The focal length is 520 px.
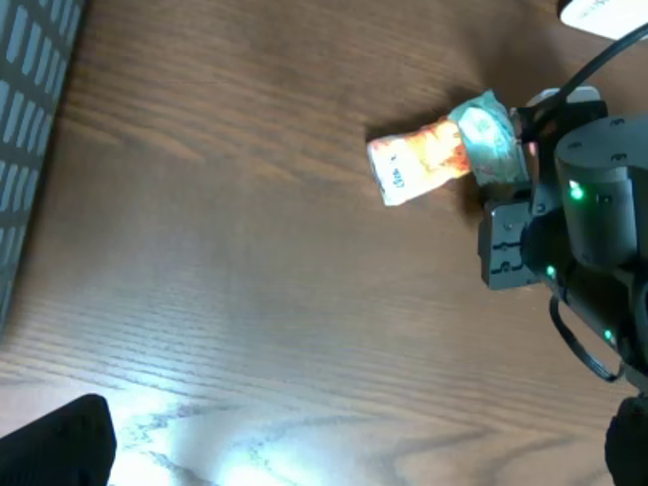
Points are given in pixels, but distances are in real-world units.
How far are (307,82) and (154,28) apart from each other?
0.120m

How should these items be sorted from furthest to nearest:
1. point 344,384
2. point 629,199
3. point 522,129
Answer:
point 344,384 > point 522,129 > point 629,199

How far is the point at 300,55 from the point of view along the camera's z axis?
16.33 inches

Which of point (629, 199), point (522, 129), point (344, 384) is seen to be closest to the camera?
point (629, 199)

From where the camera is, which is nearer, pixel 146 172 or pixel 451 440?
pixel 146 172

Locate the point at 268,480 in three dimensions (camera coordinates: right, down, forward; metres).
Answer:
(-0.044, 0.190, 0.418)

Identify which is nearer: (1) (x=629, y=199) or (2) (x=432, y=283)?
(1) (x=629, y=199)

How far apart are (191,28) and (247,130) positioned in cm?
8.7

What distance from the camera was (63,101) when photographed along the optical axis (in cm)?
39.0

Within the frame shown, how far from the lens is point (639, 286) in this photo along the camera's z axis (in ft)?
0.748

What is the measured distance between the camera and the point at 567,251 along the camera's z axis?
0.979 ft

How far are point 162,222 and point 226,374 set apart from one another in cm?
12.7

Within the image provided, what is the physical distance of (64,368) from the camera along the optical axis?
39.4cm

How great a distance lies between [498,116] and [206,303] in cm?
26.6

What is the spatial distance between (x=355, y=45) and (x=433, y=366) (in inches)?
10.78

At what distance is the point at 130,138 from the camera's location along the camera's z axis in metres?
0.397

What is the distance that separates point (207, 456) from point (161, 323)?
110mm

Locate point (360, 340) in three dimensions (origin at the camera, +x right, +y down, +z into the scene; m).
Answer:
(0.030, 0.080, 0.427)

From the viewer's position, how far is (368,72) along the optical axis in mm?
423

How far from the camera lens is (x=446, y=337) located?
1.440 ft

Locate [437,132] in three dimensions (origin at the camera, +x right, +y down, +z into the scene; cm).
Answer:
(8.7, -8.5, 39.4)

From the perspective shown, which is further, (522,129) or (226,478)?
(226,478)

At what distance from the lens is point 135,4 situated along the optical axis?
0.396 m
